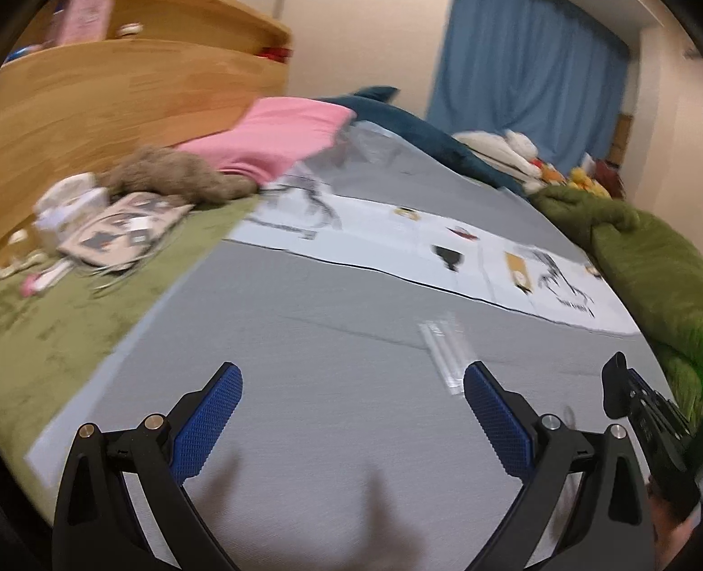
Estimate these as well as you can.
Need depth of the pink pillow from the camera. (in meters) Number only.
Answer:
0.680
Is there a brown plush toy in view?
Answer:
Yes.
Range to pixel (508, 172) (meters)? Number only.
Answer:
1.175
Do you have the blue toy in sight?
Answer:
No.
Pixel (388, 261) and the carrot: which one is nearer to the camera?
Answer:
Not found.
